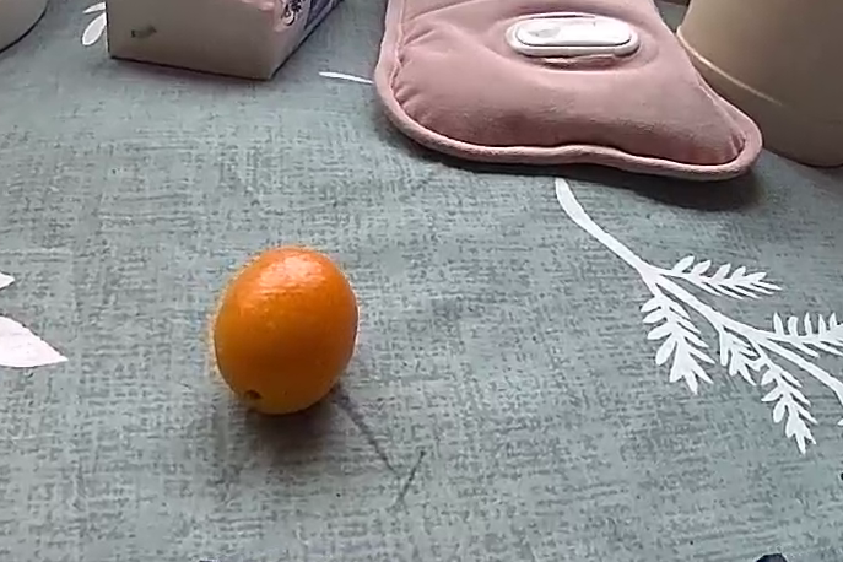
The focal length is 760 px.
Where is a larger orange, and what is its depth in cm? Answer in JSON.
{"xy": [288, 317], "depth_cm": 17.8}
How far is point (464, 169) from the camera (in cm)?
28.6
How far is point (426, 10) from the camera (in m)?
0.359
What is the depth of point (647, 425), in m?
0.216
